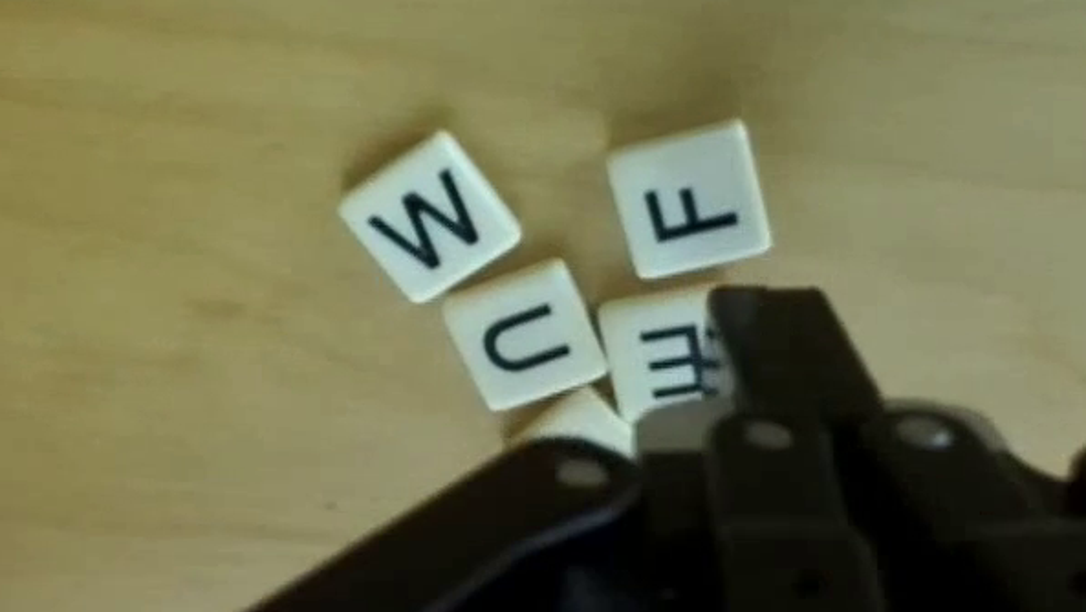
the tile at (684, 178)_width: 19 mm
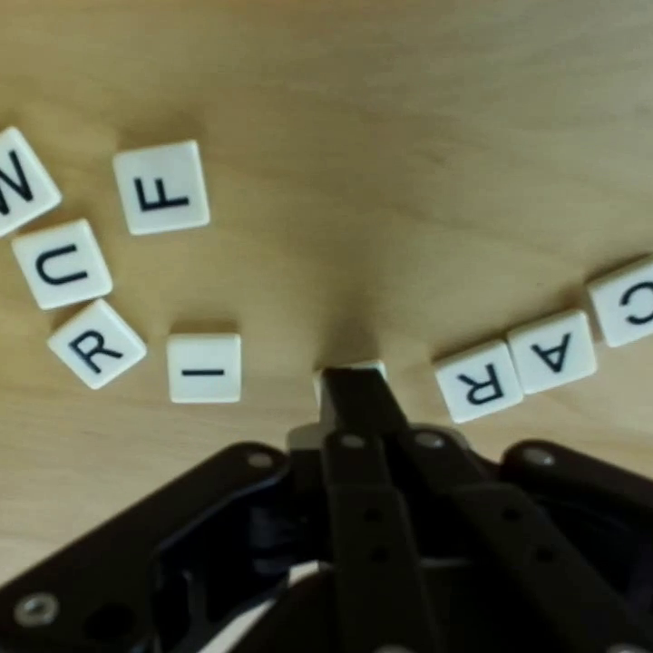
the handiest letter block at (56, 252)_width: 19 mm
